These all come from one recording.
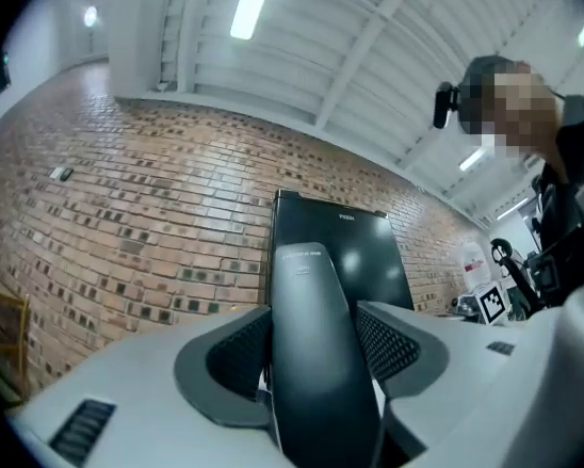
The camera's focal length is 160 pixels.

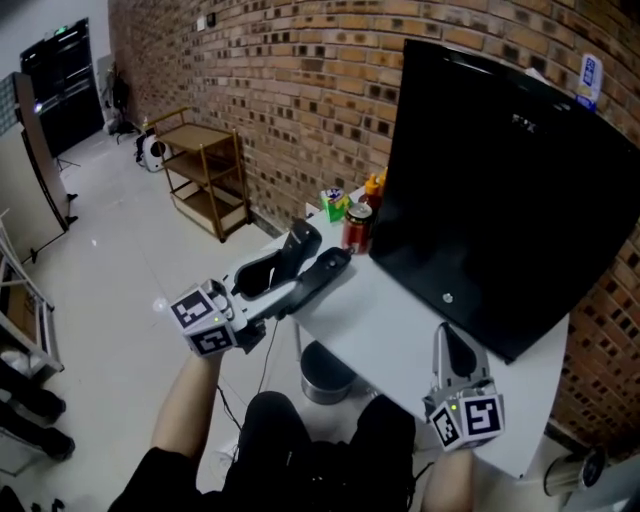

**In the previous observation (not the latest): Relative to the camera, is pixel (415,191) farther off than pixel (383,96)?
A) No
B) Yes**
B

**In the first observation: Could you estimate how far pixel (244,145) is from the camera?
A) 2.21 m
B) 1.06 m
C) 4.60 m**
B

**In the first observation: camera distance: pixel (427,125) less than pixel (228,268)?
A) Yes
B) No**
B

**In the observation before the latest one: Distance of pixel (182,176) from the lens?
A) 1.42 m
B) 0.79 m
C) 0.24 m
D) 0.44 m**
B

